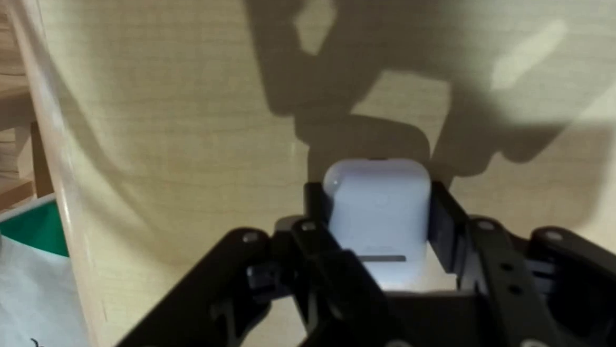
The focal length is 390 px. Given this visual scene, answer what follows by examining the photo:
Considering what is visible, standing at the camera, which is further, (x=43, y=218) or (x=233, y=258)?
(x=43, y=218)

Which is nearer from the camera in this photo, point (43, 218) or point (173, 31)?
point (173, 31)

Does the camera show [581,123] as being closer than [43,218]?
Yes

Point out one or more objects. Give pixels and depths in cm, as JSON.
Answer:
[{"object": "white bar", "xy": [380, 222], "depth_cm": 15.1}]

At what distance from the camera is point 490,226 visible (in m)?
0.127

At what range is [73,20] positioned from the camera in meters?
0.167

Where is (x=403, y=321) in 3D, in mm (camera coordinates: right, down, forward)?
(19, 29, 77)

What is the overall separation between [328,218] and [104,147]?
0.118 meters

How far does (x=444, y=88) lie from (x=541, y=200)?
0.209 feet

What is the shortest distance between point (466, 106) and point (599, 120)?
4.9cm

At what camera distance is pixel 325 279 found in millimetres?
93

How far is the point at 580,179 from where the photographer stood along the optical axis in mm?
157

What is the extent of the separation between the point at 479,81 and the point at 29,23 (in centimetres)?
19.3

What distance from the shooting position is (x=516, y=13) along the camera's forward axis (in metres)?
0.138

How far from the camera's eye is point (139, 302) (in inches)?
8.89

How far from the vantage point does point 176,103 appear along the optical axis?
173mm

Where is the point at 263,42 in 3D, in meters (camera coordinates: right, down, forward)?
(-0.018, -0.053, 0.157)

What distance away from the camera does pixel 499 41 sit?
0.143 meters
